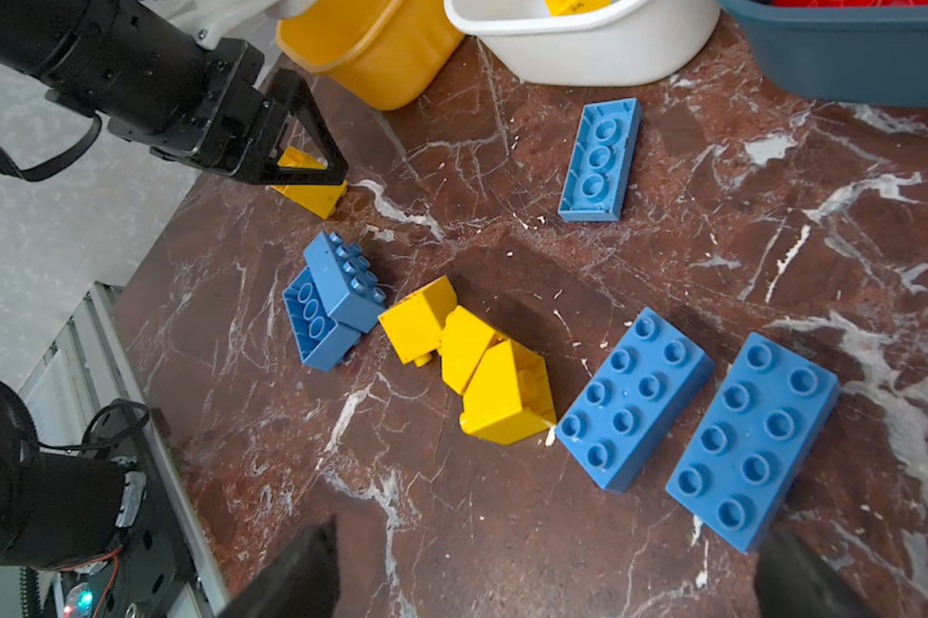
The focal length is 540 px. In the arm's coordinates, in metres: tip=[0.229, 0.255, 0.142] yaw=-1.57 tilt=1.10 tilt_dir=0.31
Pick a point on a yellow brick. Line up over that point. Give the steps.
Yellow brick: at (412, 321)
Going straight down, the gripper lands at: (725, 571)
Gap right in the picture: about -0.138 m
Gap up in the picture: about 0.111 m
Picture right, in the arm's axes = (cos(yaw), sin(yaw)) = (cos(-1.57), sin(-1.57)) = (0.001, -1.000)
Picture up, in the arm's axes = (-sin(yaw), cos(yaw)) = (1.000, 0.001)
Move = gap right * picture right + gap up * picture up = -0.138 * (0.001, -1.000) + 0.111 * (1.000, 0.001) = (0.111, 0.138) m
New position = tip + move = (0.229, 0.255) + (0.111, 0.138) = (0.340, 0.393) m
Distance to move = sqrt(0.111^2 + 0.138^2) = 0.177 m
Lined up already (within 0.02 m)? 0.177 >= 0.02, so no
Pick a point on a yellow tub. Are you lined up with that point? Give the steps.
Yellow tub: at (375, 35)
Going straight down, the gripper lands at: (725, 571)
Gap right in the picture: about -0.156 m
Gap up in the picture: about 0.289 m
Picture right, in the arm's axes = (cos(yaw), sin(yaw)) = (cos(-1.57), sin(-1.57)) = (0.001, -1.000)
Picture up, in the arm's axes = (-sin(yaw), cos(yaw)) = (1.000, 0.001)
Move = gap right * picture right + gap up * picture up = -0.156 * (0.001, -1.000) + 0.289 * (1.000, 0.001) = (0.289, 0.156) m
New position = tip + move = (0.229, 0.255) + (0.289, 0.156) = (0.518, 0.411) m
Distance to move = sqrt(0.289^2 + 0.156^2) = 0.328 m
Lined up (within 0.02 m)? 0.328 >= 0.02, so no
